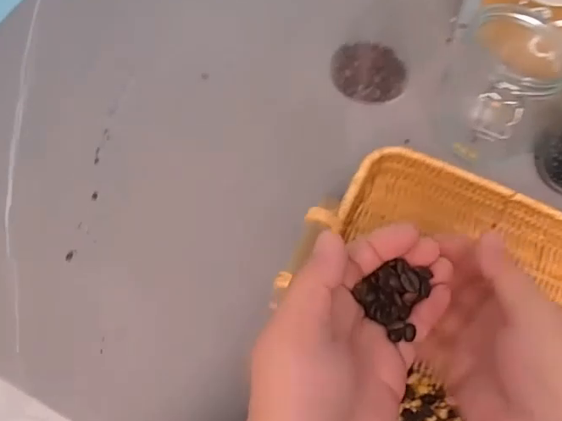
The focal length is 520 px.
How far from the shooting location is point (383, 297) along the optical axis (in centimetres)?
26.3

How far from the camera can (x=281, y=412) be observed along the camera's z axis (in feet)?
0.692

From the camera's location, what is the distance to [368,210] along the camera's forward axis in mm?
429

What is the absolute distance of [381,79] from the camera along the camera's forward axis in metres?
0.489

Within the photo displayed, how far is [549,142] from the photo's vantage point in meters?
0.431

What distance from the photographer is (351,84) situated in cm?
48.8

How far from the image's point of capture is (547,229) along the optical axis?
1.283ft
